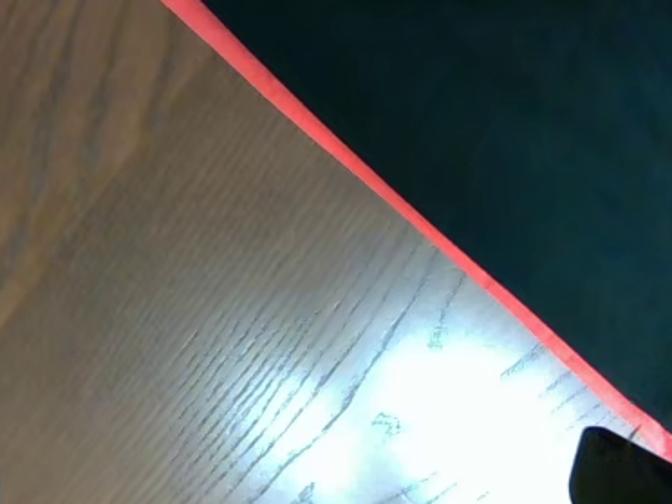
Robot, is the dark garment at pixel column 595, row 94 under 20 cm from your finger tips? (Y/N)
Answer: N
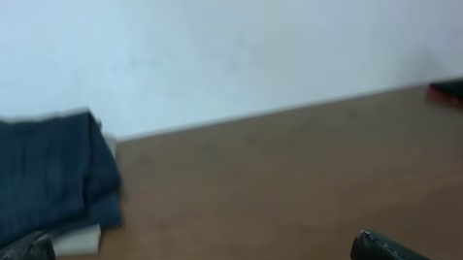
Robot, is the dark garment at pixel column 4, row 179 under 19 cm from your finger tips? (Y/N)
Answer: N
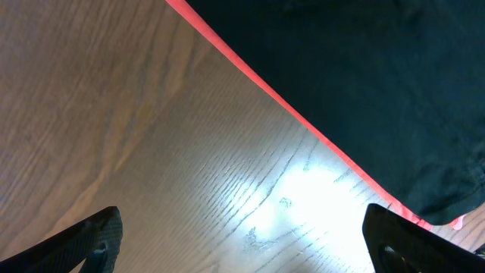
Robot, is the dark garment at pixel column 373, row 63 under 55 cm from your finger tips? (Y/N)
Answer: Y
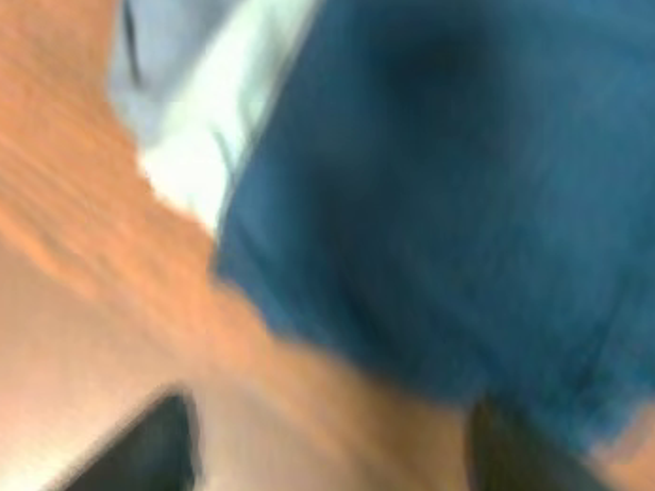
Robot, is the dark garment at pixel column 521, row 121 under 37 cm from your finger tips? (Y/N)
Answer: Y
